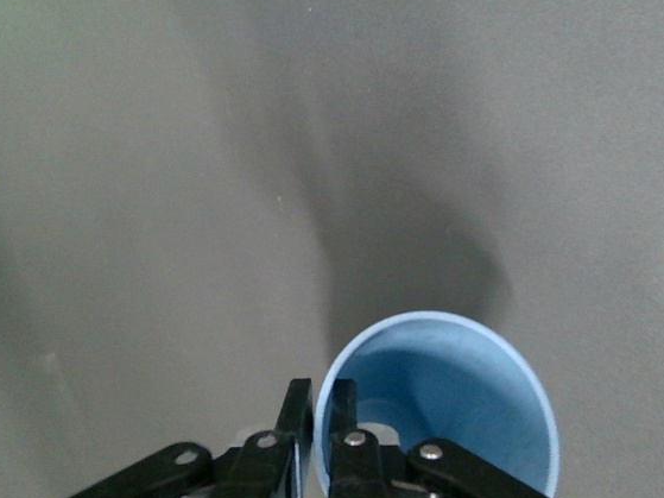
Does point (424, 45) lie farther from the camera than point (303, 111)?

Nope

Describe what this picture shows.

A black gripper has its fingers on the side of a light blue cup, seen against a plain grey surface with soft shadows.

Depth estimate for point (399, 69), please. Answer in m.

0.197m

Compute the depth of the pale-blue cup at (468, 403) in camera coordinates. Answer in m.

0.174m

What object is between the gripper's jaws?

the rim of a light blue cup

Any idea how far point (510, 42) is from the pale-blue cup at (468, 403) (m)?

0.140m

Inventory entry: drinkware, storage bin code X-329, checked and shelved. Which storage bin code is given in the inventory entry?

The storage bin code is X-329.

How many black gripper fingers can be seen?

There are two black gripper fingers.

